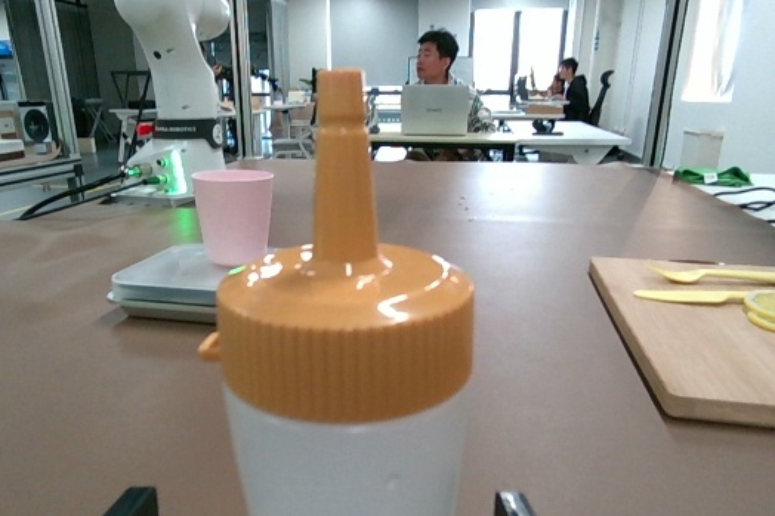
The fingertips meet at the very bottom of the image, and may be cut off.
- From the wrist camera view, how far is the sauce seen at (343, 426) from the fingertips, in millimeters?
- That's about 90 mm.
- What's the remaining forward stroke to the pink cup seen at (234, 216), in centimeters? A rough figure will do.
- 37 cm from the fingertips.
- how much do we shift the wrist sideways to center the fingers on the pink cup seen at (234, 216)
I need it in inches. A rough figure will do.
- Should be 4 in left.
